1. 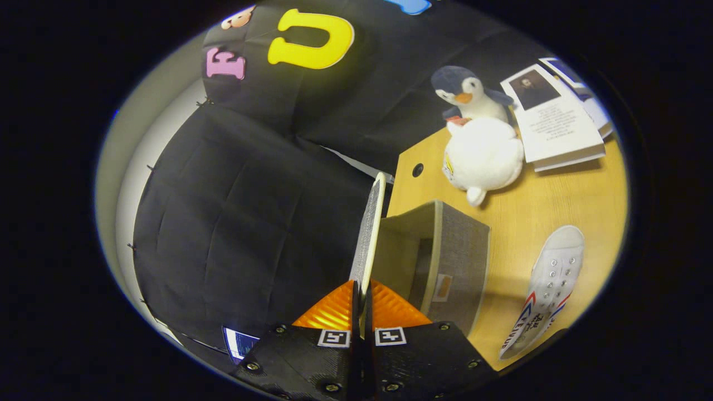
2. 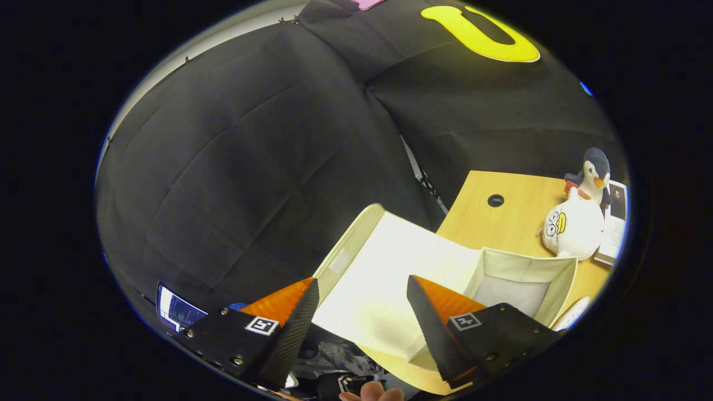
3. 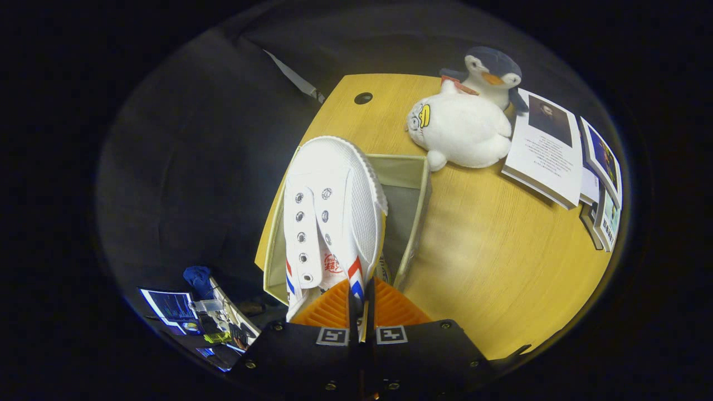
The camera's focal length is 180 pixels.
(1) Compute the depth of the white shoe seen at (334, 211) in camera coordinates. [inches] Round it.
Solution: 5 in.
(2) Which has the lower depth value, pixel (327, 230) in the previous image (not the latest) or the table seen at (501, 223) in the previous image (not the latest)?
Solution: The table seen at (501, 223) in the previous image (not the latest).
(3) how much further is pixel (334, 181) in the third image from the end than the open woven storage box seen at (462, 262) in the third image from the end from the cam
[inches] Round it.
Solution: 33 in.
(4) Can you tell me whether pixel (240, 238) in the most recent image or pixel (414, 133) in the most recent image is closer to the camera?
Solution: Pixel (414, 133) in the most recent image.
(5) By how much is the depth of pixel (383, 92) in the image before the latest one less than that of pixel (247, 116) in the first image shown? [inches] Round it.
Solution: 7 in.
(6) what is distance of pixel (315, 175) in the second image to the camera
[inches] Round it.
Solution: 28 in.
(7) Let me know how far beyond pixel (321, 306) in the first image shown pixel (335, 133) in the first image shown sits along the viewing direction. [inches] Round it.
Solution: 31 in.
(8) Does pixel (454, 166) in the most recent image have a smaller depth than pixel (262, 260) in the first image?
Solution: Yes.
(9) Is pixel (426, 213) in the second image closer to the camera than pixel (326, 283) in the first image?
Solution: No.
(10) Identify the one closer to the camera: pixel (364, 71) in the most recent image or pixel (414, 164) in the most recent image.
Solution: Pixel (414, 164) in the most recent image.
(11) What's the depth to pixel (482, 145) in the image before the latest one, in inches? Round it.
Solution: 22 in.
